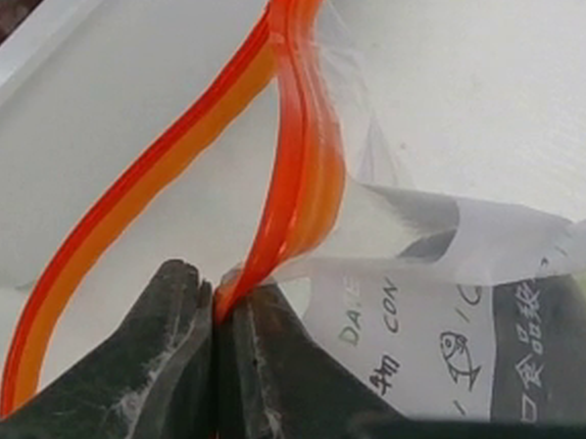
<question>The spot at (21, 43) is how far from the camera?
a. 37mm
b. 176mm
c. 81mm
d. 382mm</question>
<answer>d</answer>
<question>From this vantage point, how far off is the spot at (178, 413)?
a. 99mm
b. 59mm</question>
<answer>a</answer>
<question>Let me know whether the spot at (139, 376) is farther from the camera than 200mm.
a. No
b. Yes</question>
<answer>a</answer>
